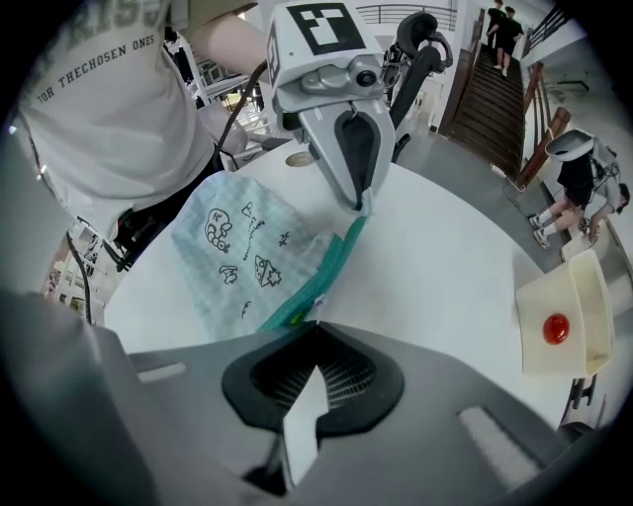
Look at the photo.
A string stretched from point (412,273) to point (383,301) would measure 4cm.
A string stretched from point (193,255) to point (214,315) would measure 8cm.
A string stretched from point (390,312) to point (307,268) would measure 8cm.
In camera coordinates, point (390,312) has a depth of 11cm.
